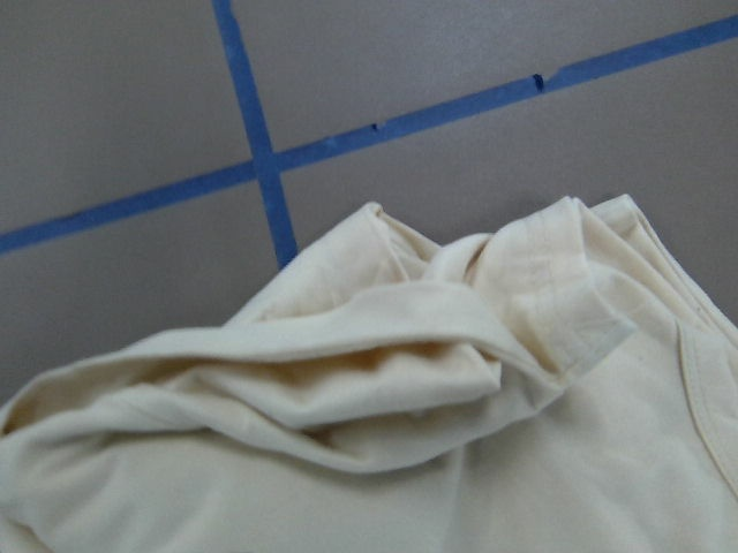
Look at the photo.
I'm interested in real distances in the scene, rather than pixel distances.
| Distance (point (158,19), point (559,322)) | 23.5 cm. |
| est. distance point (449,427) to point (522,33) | 17.6 cm. |
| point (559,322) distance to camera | 19.4 cm. |
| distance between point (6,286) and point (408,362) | 18.9 cm. |
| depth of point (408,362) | 19.0 cm. |
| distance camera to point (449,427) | 19.2 cm. |
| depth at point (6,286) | 24.3 cm. |
